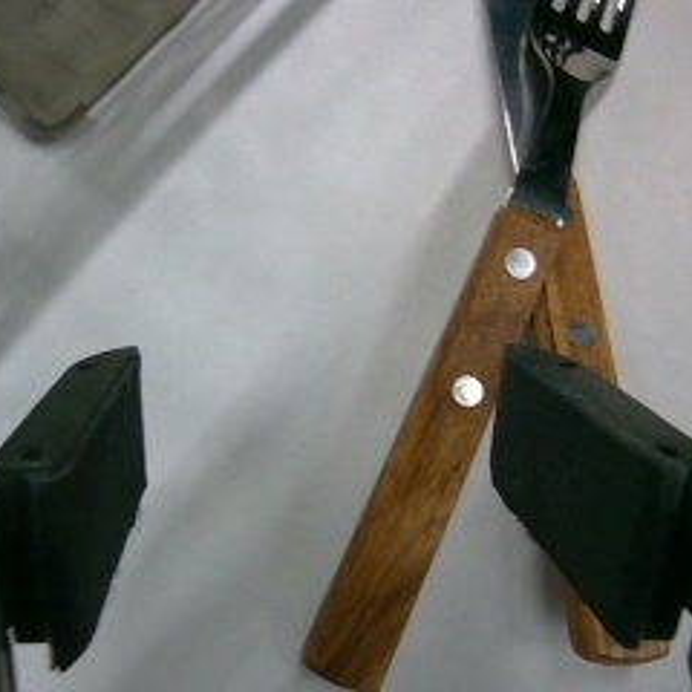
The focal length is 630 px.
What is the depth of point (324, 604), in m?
0.121
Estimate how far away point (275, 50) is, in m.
0.157
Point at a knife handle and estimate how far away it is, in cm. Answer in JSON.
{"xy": [396, 540], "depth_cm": 11.9}
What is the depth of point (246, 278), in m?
0.145
